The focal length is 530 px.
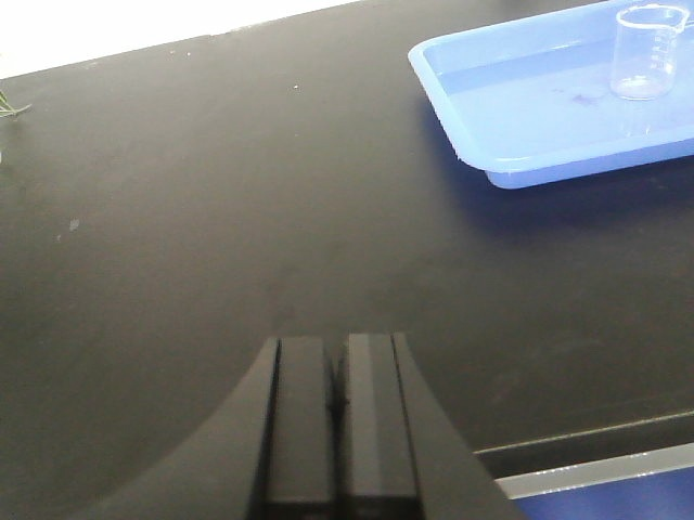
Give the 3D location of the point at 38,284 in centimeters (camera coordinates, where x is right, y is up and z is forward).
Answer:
(-21.2, -3.5, 38.5)

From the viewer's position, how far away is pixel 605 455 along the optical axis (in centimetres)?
22.9

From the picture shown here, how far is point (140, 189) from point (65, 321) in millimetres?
155

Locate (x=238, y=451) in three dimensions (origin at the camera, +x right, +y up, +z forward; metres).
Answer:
(-0.014, -0.031, 0.076)

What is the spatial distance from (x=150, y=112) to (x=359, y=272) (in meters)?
0.40

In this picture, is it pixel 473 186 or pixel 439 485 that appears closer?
pixel 439 485

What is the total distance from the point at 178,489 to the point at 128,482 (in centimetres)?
21.2

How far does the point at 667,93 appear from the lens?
42.6 cm

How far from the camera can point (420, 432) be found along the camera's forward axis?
8.2cm

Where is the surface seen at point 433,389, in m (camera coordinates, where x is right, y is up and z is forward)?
(0.047, -0.073, 0.255)

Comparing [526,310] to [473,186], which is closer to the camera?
[526,310]

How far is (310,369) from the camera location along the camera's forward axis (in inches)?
3.91

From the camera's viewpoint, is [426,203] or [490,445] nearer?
[490,445]

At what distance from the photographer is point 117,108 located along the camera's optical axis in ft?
2.08

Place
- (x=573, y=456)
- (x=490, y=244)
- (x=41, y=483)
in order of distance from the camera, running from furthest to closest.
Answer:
1. (x=490, y=244)
2. (x=41, y=483)
3. (x=573, y=456)

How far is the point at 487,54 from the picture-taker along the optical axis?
0.52 meters

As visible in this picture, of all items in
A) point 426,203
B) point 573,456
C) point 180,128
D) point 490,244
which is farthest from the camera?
point 180,128

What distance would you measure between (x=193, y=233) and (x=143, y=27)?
1.785 ft

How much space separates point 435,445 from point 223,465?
0.099 ft

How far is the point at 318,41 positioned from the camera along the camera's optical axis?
69.2 centimetres

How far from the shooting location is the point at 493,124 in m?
0.44

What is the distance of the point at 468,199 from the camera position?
0.37m

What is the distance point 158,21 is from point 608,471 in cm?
80.7
